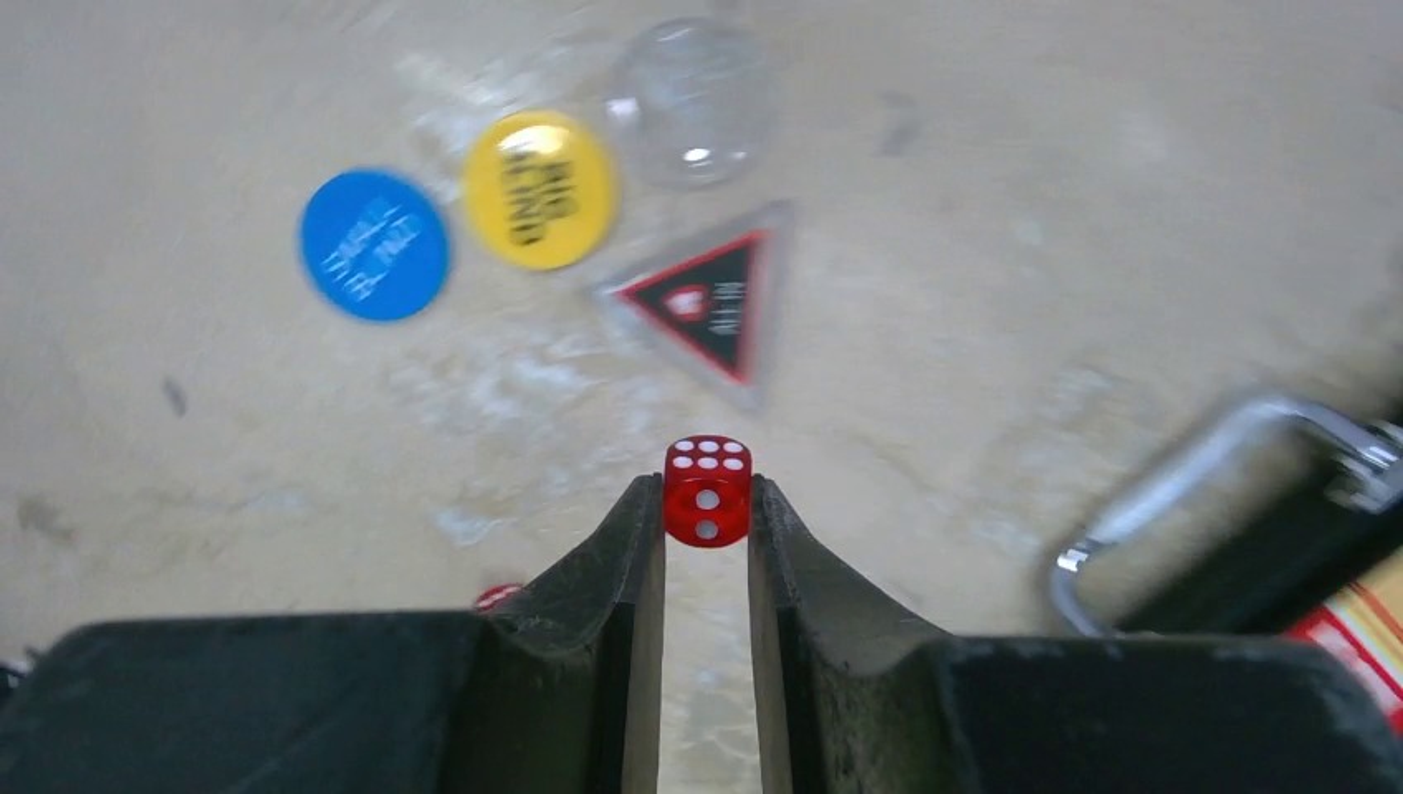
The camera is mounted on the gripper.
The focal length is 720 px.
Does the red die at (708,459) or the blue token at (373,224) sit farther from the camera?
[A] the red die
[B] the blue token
B
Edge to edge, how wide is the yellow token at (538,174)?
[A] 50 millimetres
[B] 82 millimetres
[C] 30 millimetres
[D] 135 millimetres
A
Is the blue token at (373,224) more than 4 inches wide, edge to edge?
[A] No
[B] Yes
A
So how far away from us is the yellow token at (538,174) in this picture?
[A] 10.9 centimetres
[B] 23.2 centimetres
B
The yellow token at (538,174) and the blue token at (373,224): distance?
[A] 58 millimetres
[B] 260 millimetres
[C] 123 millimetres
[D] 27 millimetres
A
